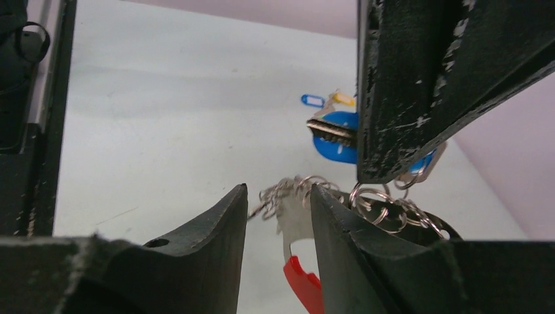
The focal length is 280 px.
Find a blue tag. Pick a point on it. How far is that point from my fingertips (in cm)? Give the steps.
Where the fingertips would meet: pixel (278, 190), depth ≈ 14.9 cm
Blue tag: pixel (313, 101), depth ≈ 52.3 cm
Ahead = object depth - fingertip depth = 52.3 - 14.9 = 37.4 cm
Right of the fingertips ≈ 6.2 cm
Down from the fingertips ≈ -12.3 cm
Total distance = √(ahead² + right² + down²) = √(37.4² + 6.2² + (-12.3)²) = 39.9 cm
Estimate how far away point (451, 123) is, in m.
0.093
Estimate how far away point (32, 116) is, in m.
0.319
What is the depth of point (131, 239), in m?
0.286
